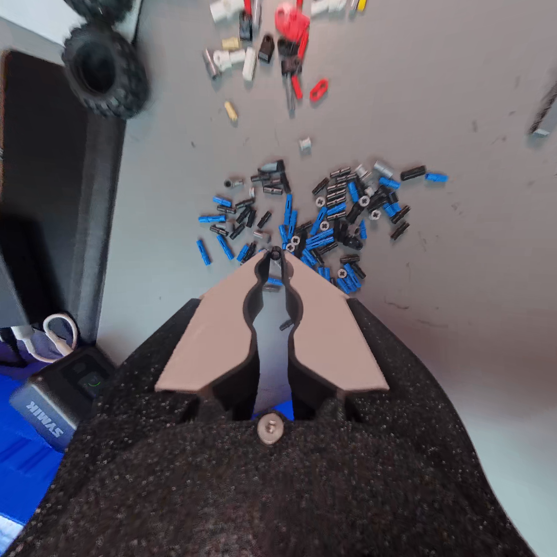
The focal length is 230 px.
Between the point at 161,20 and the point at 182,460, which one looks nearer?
the point at 182,460

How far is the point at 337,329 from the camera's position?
8.2 cm

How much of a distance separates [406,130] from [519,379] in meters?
0.238

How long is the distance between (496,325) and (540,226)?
0.279 feet

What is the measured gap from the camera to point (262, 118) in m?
0.187

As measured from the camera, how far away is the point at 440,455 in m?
0.051

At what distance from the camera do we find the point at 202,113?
0.190 metres

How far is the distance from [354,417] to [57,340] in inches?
12.20

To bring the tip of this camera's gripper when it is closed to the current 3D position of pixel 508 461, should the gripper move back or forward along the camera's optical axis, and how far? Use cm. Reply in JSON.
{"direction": "forward", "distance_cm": 7.6}

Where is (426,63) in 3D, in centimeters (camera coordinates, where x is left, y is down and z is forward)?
(-10.5, -15.3, 16.6)

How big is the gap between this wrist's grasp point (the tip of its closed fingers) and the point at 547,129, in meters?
0.209

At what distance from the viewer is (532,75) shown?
16.1cm

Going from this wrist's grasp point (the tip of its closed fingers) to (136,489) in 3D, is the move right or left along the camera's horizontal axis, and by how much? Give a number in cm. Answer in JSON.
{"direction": "left", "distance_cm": 2.6}

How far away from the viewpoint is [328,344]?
7.7cm

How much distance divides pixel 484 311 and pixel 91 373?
37.1 centimetres

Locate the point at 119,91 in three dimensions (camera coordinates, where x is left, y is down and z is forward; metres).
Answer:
(0.115, -0.135, 0.169)

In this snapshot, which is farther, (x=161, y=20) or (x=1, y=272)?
(x=1, y=272)

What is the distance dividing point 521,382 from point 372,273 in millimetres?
168

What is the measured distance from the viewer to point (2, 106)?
0.206m

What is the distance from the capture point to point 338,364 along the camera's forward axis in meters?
0.070

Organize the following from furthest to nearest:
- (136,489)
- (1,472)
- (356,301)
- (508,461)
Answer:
(508,461)
(1,472)
(356,301)
(136,489)

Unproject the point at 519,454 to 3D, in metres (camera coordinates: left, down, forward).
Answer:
(-0.233, 0.170, 0.226)

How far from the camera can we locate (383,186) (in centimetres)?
18.4

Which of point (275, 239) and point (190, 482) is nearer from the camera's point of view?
point (190, 482)

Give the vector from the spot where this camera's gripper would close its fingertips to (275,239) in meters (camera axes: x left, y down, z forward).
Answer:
(0.003, -0.020, 0.055)

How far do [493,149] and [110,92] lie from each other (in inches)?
11.23

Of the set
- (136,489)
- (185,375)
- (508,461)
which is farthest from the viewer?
(508,461)
